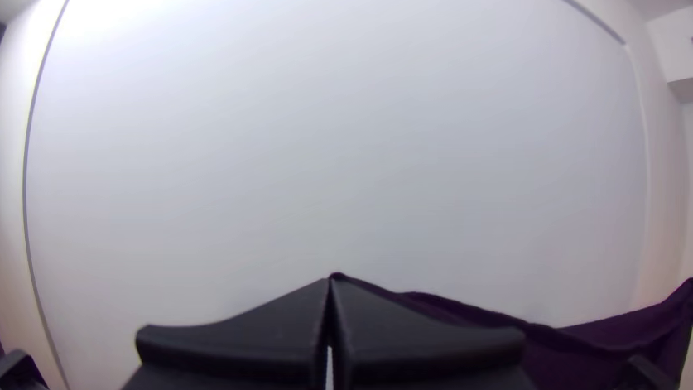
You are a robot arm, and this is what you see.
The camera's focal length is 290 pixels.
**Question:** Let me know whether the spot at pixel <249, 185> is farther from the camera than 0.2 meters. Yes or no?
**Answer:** yes

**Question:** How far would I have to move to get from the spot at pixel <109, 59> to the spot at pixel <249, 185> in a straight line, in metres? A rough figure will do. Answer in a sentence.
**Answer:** The 3D distance between the spot at pixel <109, 59> and the spot at pixel <249, 185> comes to 0.43 meters.

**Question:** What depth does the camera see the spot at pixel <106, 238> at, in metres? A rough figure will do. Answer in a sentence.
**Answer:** From the look of it, the spot at pixel <106, 238> is 0.39 meters from the camera.

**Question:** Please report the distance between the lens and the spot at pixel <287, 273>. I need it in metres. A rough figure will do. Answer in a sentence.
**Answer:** Along the camera's viewing axis, the spot at pixel <287, 273> is 0.44 meters out.

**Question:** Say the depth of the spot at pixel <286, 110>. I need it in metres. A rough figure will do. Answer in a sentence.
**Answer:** The spot at pixel <286, 110> sits 0.43 meters from the camera.

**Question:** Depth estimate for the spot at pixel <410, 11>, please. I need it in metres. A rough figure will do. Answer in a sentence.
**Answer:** From the lens, the spot at pixel <410, 11> is about 0.46 meters away.

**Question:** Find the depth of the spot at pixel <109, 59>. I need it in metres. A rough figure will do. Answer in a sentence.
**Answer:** The estimated depth of the spot at pixel <109, 59> from the camera is 0.39 meters.

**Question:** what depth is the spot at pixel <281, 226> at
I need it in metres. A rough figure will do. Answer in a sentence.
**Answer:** From where the picture was taken, the spot at pixel <281, 226> is about 0.44 meters away.

